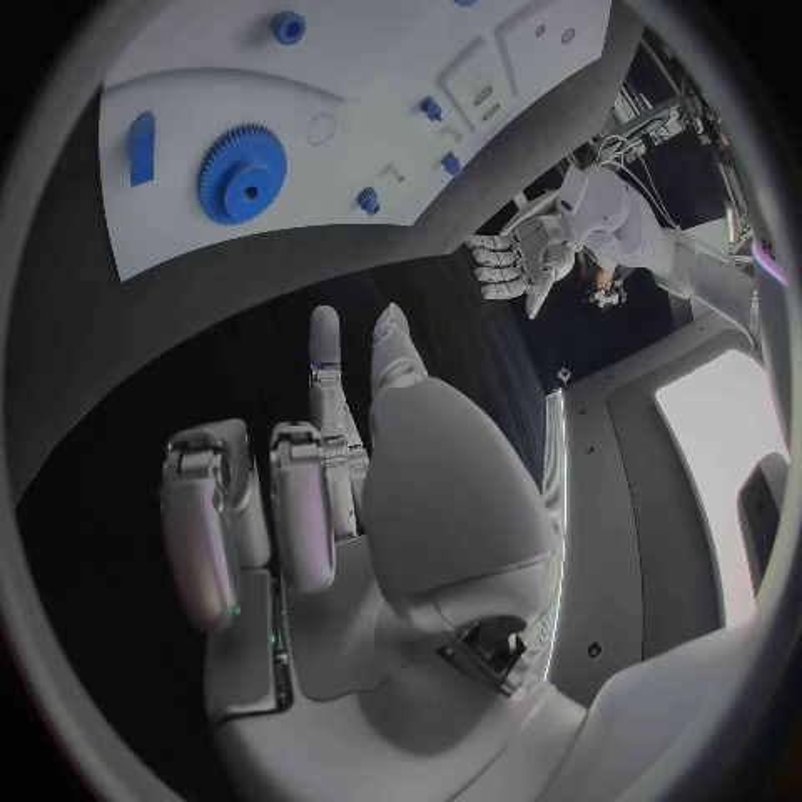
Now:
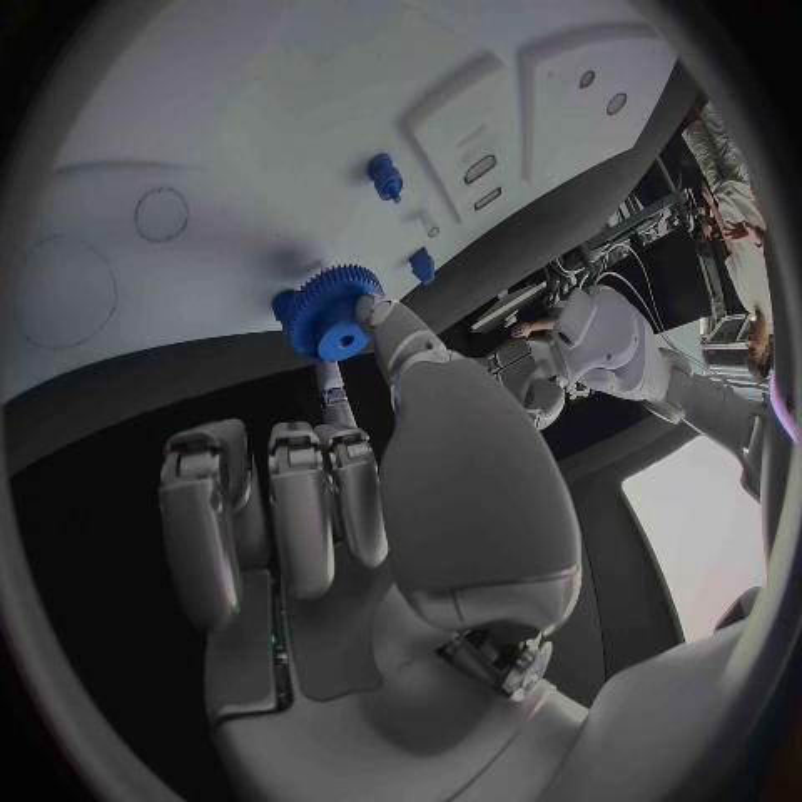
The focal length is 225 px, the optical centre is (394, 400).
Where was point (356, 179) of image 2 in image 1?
[415, 112]
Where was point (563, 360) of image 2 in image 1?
[569, 226]
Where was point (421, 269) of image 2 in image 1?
[451, 167]
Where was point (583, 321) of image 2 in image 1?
[579, 190]
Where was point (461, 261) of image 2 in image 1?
[479, 162]
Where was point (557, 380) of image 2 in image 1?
[567, 243]
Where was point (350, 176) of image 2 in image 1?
[411, 110]
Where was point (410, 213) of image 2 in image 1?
[442, 128]
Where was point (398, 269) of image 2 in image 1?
[434, 170]
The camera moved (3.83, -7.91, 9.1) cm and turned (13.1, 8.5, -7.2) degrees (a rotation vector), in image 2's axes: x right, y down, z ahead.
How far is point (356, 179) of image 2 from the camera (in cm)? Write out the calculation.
Same point in image 1: (415, 112)
Lens distortion: too large to triangulate
Estimated depth ≈ 9.5 cm
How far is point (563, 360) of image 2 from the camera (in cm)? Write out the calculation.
Same point in image 1: (569, 226)
Lens distortion: too large to triangulate
Estimated depth ≈ 22.1 cm
